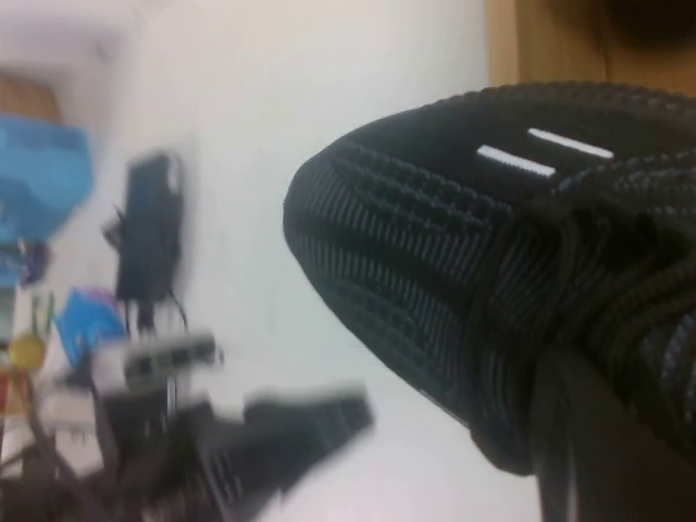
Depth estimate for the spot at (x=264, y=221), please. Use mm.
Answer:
Approximately 758 mm.
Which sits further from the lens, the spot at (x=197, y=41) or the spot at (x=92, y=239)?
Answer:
The spot at (x=92, y=239) lies farther out.
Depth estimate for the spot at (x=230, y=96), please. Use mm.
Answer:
Depth: 846 mm.
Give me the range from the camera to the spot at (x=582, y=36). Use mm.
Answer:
It's about 418 mm away.
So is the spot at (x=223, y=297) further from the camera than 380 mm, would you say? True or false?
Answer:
True
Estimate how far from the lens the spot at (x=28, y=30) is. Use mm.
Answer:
It's 1008 mm away.
